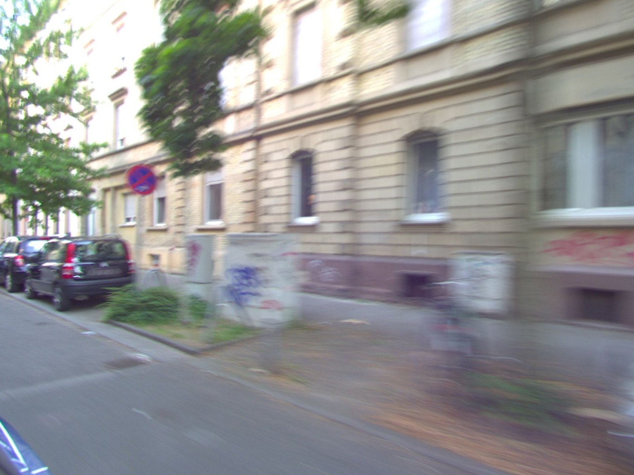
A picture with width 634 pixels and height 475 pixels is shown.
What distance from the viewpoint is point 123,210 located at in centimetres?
1880

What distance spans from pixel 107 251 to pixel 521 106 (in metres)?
8.53

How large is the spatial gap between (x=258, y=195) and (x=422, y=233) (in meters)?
5.28

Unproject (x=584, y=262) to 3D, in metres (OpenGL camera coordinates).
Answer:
(4.20, -0.38, -6.25)

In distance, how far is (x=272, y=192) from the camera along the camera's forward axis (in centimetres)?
1107

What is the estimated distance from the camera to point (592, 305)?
6.20m

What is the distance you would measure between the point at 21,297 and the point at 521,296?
36.2ft

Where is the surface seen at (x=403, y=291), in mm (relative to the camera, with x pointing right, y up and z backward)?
(1792, -1079, -8354)

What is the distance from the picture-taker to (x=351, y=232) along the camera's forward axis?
920 cm

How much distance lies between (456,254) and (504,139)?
2.19 meters

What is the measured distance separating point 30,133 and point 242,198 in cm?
982

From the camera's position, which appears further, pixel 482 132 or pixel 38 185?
pixel 38 185

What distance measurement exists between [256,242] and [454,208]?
3.79 m

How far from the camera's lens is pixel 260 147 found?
38.1 feet

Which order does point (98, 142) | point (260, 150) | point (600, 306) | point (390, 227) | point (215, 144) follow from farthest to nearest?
point (98, 142)
point (260, 150)
point (390, 227)
point (215, 144)
point (600, 306)

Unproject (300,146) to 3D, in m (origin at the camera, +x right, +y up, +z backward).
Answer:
(-0.42, 2.29, -10.44)

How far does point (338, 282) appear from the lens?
9.31 metres

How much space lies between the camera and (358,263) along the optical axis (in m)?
9.15

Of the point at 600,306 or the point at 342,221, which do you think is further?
the point at 342,221

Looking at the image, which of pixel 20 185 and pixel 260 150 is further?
pixel 20 185

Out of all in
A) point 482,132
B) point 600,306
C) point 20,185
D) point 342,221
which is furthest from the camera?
point 20,185

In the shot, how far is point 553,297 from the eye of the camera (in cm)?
645

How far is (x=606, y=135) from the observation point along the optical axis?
6.50 meters
